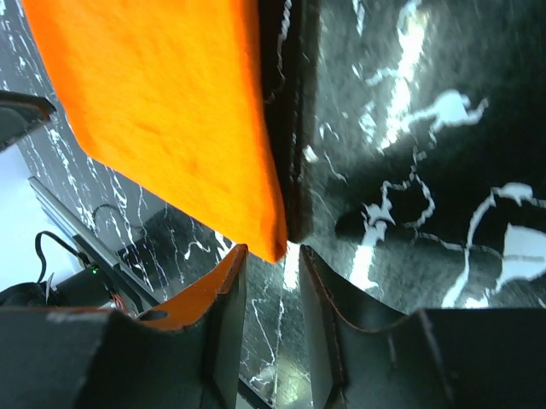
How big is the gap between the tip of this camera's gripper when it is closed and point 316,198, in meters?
0.031

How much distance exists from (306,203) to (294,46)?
0.065 m

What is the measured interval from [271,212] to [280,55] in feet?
0.214

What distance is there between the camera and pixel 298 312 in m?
0.199

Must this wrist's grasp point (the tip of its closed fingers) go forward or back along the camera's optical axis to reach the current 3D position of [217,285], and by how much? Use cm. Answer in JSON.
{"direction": "back", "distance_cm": 5.3}

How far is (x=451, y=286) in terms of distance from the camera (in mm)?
120

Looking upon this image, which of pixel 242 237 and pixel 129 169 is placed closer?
pixel 242 237

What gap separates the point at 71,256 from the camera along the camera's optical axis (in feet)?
2.197

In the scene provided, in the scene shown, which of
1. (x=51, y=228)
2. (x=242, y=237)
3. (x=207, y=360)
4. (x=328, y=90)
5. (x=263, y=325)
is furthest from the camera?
(x=51, y=228)

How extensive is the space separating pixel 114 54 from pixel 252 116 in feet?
0.347

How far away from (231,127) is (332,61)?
0.165 ft

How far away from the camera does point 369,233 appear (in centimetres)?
13.5

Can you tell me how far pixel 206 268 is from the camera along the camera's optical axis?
26.1 centimetres

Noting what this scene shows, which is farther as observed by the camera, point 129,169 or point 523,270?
point 129,169

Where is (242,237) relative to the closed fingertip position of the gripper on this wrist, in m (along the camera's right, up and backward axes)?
(-0.016, 0.004, -0.028)

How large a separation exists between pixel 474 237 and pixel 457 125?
0.121 ft

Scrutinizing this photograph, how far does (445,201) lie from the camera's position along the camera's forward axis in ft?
0.354

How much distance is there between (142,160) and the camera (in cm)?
22.1

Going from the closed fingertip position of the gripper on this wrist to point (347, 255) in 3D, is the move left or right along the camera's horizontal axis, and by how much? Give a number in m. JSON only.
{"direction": "right", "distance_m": 0.034}

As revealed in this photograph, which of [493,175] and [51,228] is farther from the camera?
[51,228]

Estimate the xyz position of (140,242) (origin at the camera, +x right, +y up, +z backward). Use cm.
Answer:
(-14.1, -3.5, -34.4)

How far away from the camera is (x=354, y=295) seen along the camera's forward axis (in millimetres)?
89

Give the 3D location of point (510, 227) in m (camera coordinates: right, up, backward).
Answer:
(0.069, -0.006, -0.098)

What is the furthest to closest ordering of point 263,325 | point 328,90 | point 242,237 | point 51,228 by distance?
1. point 51,228
2. point 263,325
3. point 242,237
4. point 328,90

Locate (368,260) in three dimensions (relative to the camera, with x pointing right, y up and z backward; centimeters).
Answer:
(3.9, -2.2, -14.3)

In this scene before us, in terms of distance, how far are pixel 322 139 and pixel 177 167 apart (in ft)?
0.318

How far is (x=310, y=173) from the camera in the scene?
0.468 feet
